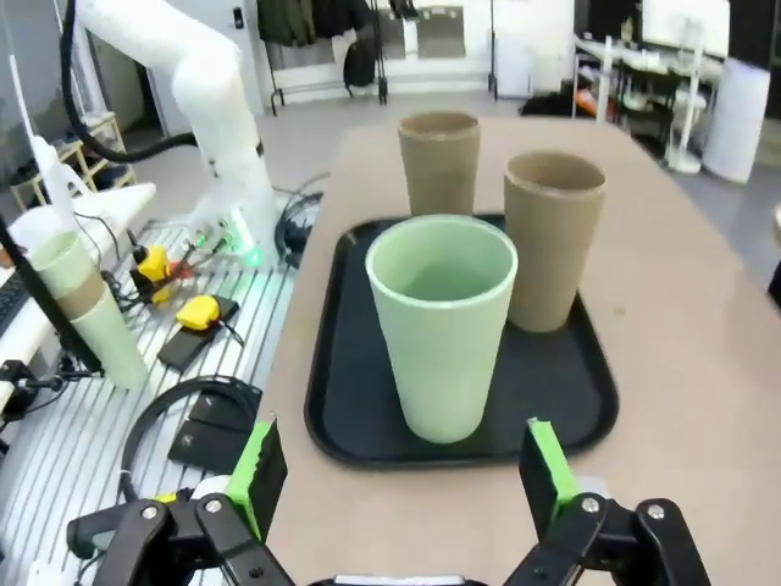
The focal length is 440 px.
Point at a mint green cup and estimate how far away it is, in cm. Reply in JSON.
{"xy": [442, 322], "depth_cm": 22.9}
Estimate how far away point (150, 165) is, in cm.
323.2
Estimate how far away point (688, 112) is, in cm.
218.4
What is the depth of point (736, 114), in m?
2.006
